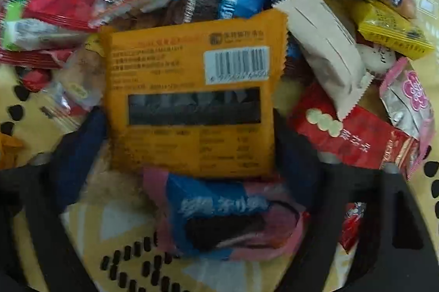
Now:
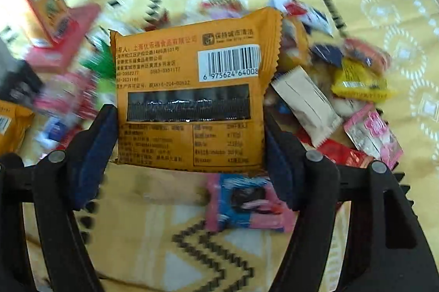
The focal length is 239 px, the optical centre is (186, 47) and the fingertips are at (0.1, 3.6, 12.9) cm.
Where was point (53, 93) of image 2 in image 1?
out of view
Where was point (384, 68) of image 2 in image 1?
[414, 14]
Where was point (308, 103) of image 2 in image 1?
[332, 44]
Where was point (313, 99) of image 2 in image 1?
[338, 39]
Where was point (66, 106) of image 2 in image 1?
out of view
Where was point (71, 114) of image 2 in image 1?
out of view
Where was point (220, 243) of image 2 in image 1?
[177, 281]
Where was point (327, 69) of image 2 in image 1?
[341, 1]
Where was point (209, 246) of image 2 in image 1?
[159, 284]
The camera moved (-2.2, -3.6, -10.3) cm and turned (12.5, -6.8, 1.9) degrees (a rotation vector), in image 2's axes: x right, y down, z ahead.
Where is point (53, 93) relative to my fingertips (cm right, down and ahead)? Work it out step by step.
Same point in image 1: out of view, so can't triangulate
Estimated depth ≈ 27.4 cm
Right of the camera ≈ -17.4 cm
Down from the camera ≈ 6.0 cm
Offset = (right, down, depth) − fingertips = (-17.4, 6.0, 27.4) − (0.1, 3.6, 12.9) = (-17.5, 2.4, 14.5) cm
Between the fingers? no
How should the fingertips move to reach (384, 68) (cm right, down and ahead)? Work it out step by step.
Same point in image 1: (414, 14)
Lens distortion: too large to triangulate
Estimated depth ≈ 21.9 cm
Right of the camera ≈ 24.5 cm
Down from the camera ≈ 2.6 cm
Offset = (right, down, depth) − fingertips = (24.5, 2.6, 21.9) − (0.1, 3.6, 12.9) = (24.4, -1.0, 9.0) cm
Between the fingers? no
